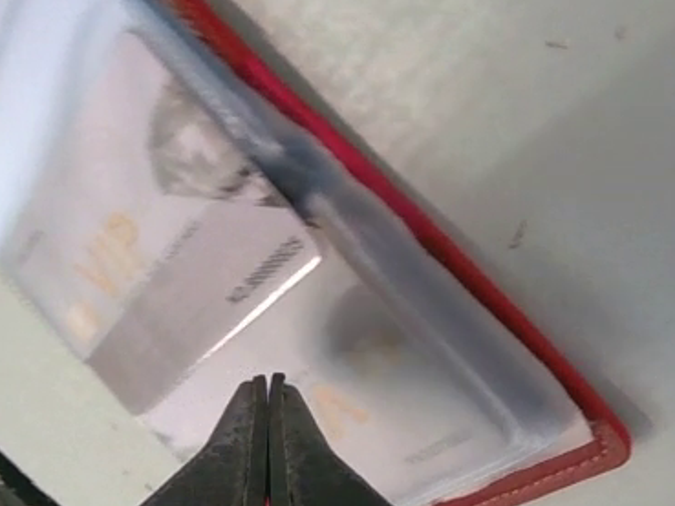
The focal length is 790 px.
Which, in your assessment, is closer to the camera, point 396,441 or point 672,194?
point 672,194

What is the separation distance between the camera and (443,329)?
0.143 metres

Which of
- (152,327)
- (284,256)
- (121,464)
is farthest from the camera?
(121,464)

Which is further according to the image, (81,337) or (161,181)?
(81,337)

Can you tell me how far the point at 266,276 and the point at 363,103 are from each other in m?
0.038

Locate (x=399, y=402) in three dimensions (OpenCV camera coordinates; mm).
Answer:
(12, 29, 154)

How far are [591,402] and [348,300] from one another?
0.049m

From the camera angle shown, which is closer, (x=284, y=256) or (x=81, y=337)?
(x=284, y=256)

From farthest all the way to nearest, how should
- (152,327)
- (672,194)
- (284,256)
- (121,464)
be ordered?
(121,464) → (152,327) → (284,256) → (672,194)

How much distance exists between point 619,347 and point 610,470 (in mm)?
31

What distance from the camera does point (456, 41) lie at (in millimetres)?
127

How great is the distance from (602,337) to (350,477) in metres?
0.068

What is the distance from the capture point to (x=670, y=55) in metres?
0.116

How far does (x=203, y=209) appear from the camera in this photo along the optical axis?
0.500ft

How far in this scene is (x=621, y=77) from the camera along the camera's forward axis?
120 mm

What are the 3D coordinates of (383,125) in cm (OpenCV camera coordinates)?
(0.8, -2.2, 14.0)

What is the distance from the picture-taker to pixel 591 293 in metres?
0.140

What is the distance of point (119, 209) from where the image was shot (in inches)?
6.41

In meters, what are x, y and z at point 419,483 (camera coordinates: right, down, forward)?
(0.017, 0.048, 0.161)

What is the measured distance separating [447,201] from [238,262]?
1.64 inches

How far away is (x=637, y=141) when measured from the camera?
124 millimetres

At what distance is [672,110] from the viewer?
120 mm

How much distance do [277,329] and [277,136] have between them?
4.0cm
